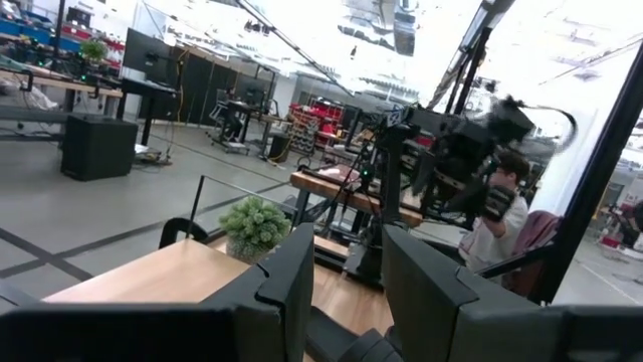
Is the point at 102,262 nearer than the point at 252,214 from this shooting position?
No

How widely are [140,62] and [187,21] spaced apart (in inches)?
61.41

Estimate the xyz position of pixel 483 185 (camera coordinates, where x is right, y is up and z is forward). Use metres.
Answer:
(0.241, -0.003, 0.488)

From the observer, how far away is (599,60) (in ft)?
12.900

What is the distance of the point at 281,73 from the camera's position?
5388 millimetres

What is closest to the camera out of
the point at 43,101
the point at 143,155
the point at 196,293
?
the point at 196,293

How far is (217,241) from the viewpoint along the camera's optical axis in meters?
0.719

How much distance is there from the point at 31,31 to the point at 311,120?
11.423 feet

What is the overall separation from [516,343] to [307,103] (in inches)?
219.02

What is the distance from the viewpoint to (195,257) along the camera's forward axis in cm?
60.1

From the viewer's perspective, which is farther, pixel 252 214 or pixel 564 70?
pixel 564 70

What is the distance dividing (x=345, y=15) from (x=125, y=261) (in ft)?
14.823

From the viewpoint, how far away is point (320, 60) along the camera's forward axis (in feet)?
17.061

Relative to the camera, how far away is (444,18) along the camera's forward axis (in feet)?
14.482

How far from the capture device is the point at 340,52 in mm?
5115

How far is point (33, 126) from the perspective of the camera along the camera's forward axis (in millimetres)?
3061

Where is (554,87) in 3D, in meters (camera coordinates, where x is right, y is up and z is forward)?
(2.973, 1.234, 4.151)
